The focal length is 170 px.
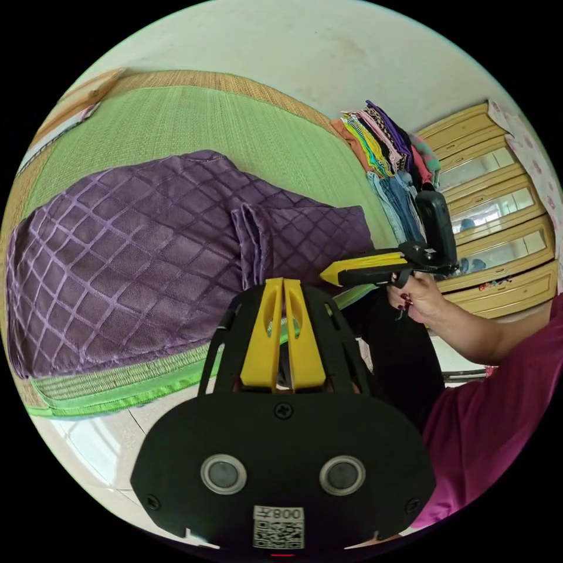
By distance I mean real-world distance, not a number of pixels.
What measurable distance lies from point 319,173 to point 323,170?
0.163 feet

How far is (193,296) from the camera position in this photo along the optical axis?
23.0cm

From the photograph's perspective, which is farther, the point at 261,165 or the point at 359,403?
the point at 261,165

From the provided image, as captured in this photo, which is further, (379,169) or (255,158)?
(379,169)

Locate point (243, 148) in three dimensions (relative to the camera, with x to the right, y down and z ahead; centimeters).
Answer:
(-12.0, -41.2, 38.2)

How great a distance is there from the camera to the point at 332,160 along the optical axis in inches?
26.30

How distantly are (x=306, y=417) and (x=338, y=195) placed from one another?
2.321 feet

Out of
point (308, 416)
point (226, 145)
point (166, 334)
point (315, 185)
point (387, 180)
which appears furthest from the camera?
point (387, 180)

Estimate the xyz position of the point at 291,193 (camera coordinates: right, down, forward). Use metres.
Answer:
(0.021, -0.240, 0.388)

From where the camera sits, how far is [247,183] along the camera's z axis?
1.057 feet

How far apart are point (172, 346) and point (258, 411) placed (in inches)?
8.91

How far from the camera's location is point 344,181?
0.662m

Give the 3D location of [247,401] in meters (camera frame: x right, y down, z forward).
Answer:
(-0.013, 0.041, 0.050)

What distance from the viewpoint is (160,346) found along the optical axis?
0.193 m

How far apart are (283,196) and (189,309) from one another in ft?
1.070

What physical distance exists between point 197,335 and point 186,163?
12.79 inches

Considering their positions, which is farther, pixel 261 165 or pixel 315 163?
pixel 315 163

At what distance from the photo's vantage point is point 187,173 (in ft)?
0.803

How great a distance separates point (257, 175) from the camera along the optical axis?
39.0 centimetres

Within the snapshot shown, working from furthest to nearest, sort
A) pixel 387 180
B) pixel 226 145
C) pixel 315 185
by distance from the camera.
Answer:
pixel 387 180, pixel 315 185, pixel 226 145

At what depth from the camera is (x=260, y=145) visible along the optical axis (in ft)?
1.387

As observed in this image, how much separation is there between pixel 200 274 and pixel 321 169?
2.090ft

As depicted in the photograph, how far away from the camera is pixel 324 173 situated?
0.578 meters
